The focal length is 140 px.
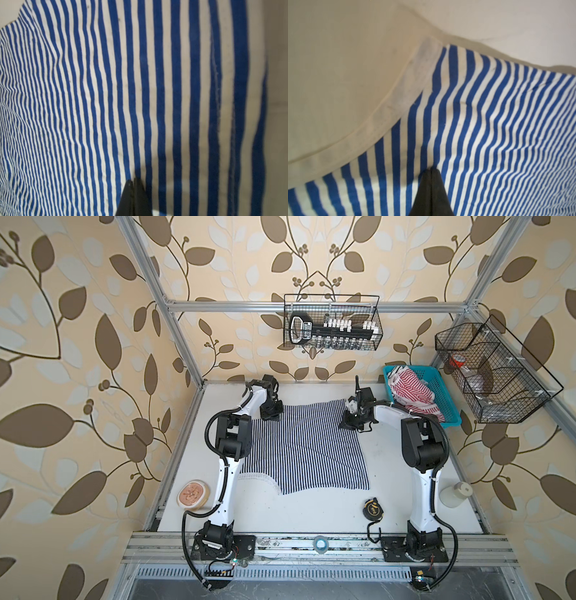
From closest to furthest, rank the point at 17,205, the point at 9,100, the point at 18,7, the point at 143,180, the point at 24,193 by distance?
the point at 143,180 → the point at 18,7 → the point at 9,100 → the point at 24,193 → the point at 17,205

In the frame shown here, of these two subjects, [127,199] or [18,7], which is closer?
[127,199]

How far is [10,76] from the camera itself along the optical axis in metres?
0.162

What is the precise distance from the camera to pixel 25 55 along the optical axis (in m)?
0.138

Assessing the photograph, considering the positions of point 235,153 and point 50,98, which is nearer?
point 235,153

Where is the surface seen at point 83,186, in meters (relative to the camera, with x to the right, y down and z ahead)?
(-0.060, 0.073, 0.129)

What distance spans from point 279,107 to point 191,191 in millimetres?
57

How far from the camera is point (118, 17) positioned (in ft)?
0.266

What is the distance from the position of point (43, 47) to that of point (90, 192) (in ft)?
0.450

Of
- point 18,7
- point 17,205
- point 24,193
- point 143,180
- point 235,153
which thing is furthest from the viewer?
point 17,205

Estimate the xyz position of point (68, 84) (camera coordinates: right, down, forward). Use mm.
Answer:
(-66, -19, 114)

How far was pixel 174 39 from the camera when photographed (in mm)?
71

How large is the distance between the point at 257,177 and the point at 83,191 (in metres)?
0.137

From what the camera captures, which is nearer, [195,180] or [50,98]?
[195,180]

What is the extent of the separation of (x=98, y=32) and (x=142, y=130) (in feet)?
0.224

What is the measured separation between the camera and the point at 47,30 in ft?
0.374

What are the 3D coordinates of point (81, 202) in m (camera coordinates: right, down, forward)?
(-0.065, 0.091, 0.134)

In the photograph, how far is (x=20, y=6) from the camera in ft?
0.416

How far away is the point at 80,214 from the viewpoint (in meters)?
0.137

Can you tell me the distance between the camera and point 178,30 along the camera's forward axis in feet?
0.227

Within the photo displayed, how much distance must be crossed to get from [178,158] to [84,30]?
102 mm

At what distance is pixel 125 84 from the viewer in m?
0.088
